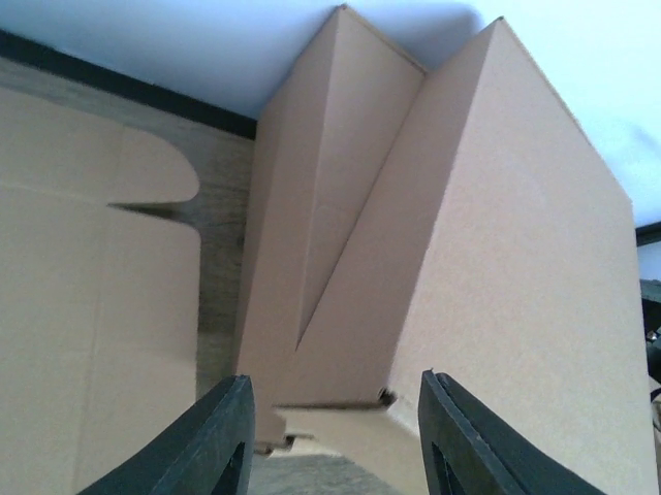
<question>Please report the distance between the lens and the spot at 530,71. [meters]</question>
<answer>0.251</answer>
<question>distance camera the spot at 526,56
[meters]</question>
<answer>0.254</answer>
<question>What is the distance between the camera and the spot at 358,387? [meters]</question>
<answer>0.119</answer>
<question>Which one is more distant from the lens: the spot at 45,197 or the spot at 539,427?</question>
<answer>spot at 45,197</answer>
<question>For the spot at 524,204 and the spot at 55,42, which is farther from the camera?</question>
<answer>spot at 55,42</answer>
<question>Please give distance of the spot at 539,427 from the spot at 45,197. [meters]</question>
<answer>0.276</answer>
